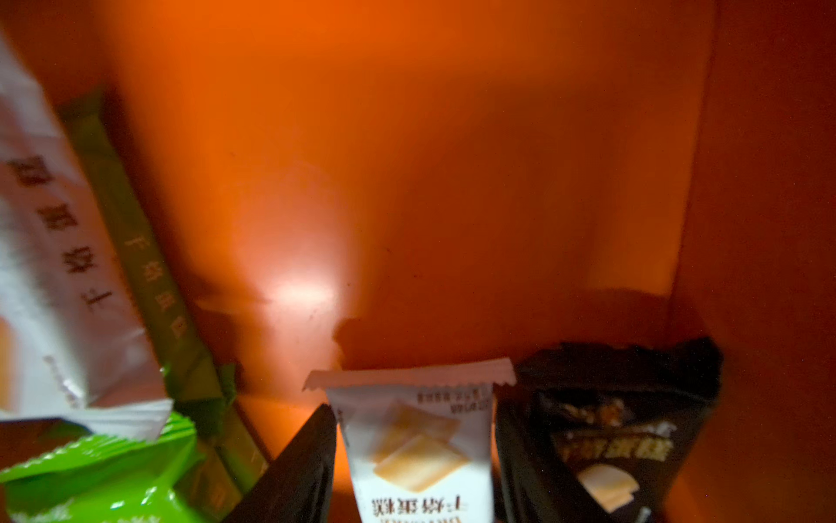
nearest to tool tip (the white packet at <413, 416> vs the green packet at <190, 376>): the white packet
